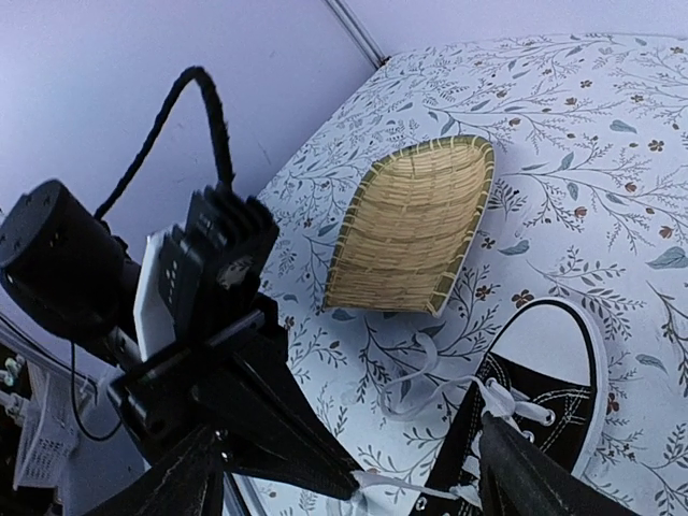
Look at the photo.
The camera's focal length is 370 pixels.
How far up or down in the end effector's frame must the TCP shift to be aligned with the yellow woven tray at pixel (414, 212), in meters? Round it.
down 0.03 meters
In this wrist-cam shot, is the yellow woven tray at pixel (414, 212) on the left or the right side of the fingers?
right
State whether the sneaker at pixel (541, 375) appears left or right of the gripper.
right
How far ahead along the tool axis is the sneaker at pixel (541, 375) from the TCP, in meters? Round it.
0.07 meters
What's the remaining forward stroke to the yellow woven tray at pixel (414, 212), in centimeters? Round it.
30 centimeters
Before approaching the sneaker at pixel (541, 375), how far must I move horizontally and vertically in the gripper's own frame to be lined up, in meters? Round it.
right 0.11 meters / down 0.05 meters
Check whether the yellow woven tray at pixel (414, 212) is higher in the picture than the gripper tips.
yes
